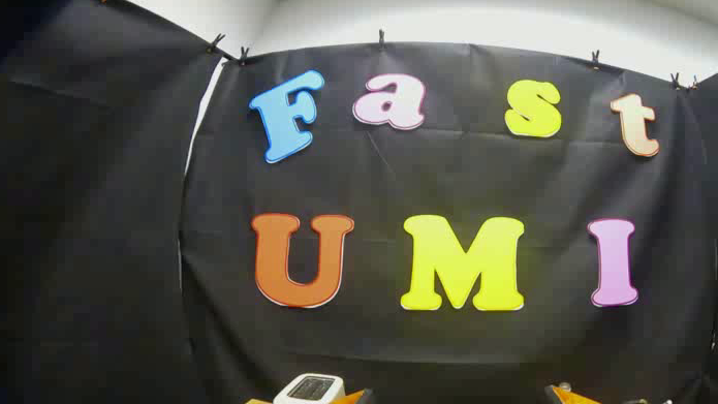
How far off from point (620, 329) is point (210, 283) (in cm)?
127.9

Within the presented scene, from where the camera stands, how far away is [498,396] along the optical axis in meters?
0.705

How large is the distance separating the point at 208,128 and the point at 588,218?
4.448ft

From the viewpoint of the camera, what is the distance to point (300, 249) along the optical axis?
95.0 cm

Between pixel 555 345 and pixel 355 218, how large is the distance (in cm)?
70.0

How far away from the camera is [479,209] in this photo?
86.9 cm

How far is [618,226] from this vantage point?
733 millimetres

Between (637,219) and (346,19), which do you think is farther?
(346,19)

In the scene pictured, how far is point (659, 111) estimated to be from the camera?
30.81 inches

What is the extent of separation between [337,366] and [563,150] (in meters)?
0.987

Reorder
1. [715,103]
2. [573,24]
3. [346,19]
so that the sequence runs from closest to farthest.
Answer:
1. [715,103]
2. [573,24]
3. [346,19]

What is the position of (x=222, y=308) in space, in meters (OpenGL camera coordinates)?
(-0.458, -0.345, -0.946)

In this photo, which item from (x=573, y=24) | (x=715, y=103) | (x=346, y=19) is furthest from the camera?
(x=346, y=19)

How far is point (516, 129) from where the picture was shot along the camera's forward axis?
0.905 m

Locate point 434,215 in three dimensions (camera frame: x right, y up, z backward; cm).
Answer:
(20.7, -4.1, -89.3)

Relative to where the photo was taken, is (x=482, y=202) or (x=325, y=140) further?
(x=325, y=140)

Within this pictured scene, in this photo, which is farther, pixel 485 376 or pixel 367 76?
pixel 367 76

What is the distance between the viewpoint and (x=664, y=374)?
0.531 metres

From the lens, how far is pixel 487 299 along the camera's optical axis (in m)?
0.796

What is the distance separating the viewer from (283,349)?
2.862 ft

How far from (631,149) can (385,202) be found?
809 millimetres

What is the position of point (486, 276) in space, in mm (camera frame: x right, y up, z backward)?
(336, -226, -814)

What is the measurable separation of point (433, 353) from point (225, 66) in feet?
4.804
